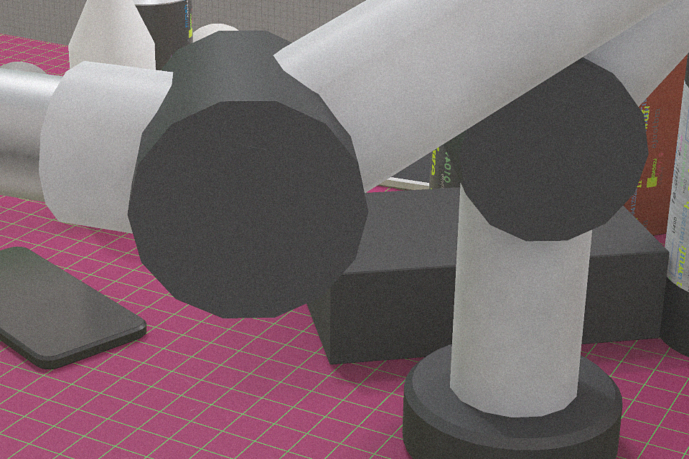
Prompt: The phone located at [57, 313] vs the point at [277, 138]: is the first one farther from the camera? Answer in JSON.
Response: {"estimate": true}

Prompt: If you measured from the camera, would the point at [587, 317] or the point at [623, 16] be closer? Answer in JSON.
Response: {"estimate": "point at [623, 16]"}

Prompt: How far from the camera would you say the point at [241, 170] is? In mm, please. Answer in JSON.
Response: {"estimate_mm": 479}

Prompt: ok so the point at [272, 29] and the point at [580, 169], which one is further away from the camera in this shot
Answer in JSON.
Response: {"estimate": "point at [272, 29]"}

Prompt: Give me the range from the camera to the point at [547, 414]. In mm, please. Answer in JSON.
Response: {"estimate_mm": 676}

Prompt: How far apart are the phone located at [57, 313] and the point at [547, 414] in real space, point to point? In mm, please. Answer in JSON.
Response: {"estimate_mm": 312}

